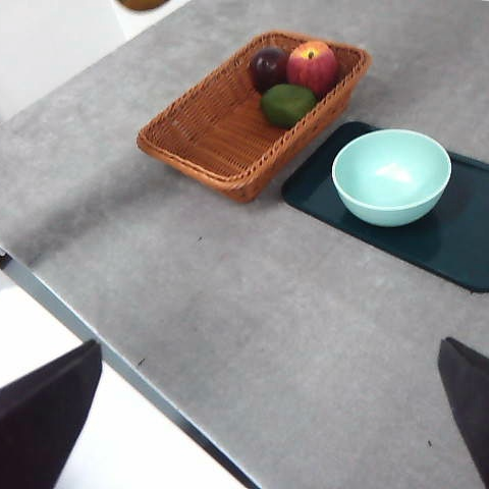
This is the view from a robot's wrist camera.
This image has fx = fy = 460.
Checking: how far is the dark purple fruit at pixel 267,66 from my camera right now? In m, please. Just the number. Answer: 0.627
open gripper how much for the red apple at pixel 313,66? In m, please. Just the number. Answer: 0.069
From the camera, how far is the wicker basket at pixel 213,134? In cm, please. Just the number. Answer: 64.6
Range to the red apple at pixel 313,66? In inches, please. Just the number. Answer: 23.4
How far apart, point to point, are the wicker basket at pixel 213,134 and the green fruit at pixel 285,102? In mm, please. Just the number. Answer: 121
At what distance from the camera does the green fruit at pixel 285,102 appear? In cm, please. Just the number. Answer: 58.2
